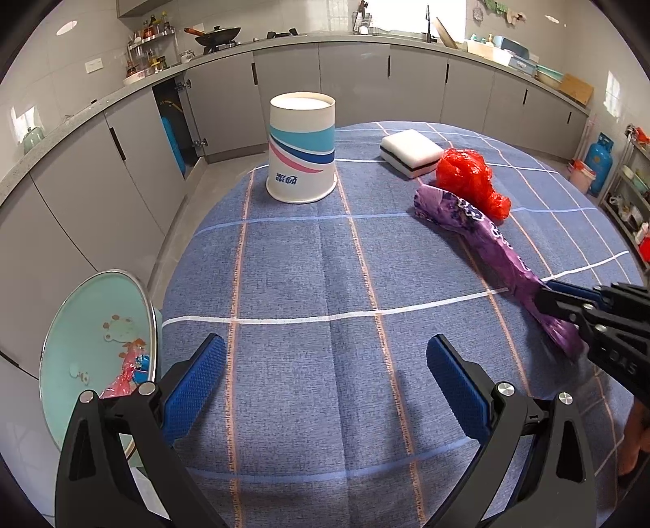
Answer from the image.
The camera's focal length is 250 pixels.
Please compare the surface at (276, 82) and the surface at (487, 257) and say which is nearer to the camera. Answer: the surface at (487, 257)
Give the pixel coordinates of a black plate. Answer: no black plate in view
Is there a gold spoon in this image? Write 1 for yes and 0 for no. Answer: 0
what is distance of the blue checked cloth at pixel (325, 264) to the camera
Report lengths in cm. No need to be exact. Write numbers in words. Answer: eighteen centimetres
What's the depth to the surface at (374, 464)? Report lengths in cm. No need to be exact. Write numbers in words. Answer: nine centimetres
